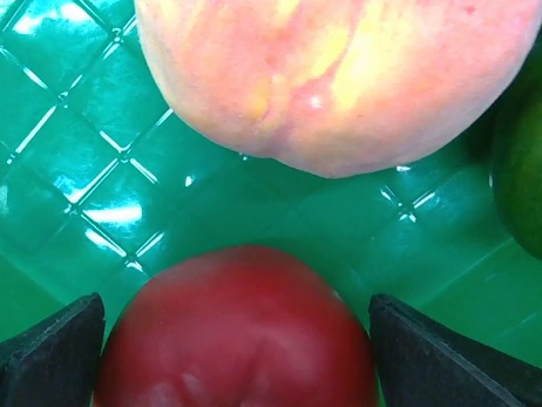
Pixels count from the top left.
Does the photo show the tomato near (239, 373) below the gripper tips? Yes.
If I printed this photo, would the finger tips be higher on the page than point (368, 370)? Yes.
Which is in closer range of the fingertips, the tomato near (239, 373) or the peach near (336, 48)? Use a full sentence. Considering the tomato near (239, 373) and the peach near (336, 48), the one nearest the gripper tips turns out to be the tomato.
